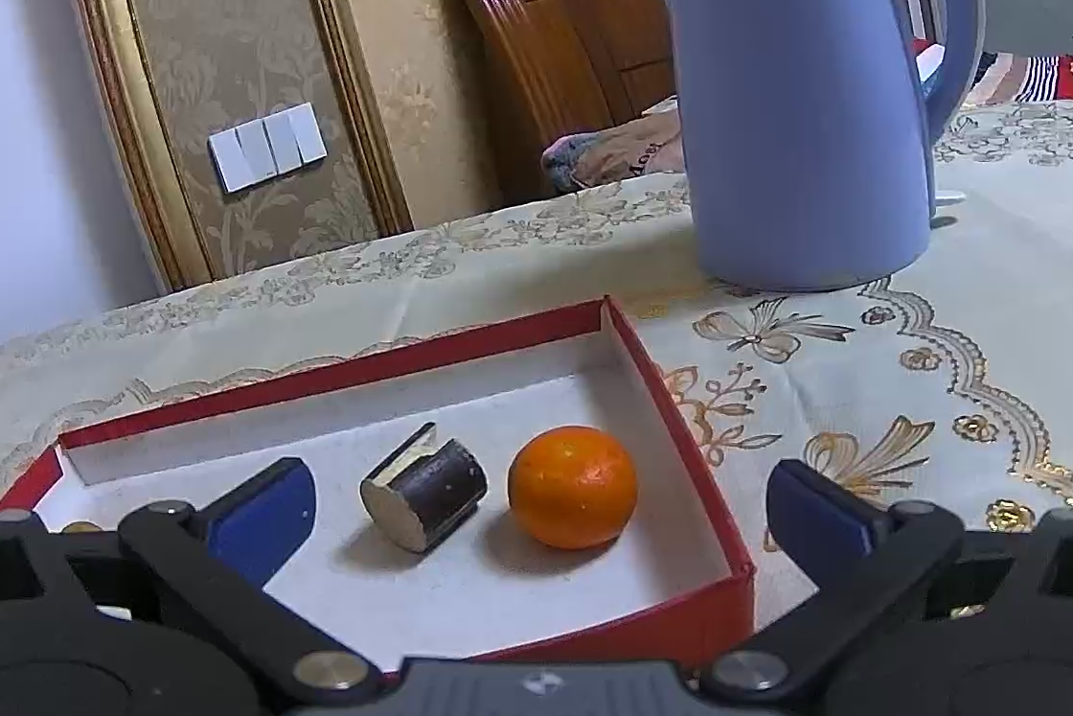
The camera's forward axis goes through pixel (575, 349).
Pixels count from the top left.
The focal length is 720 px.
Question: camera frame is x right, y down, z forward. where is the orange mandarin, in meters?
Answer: (0.010, 0.061, 0.222)

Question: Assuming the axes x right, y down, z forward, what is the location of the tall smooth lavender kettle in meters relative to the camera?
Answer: (0.134, -0.106, 0.341)

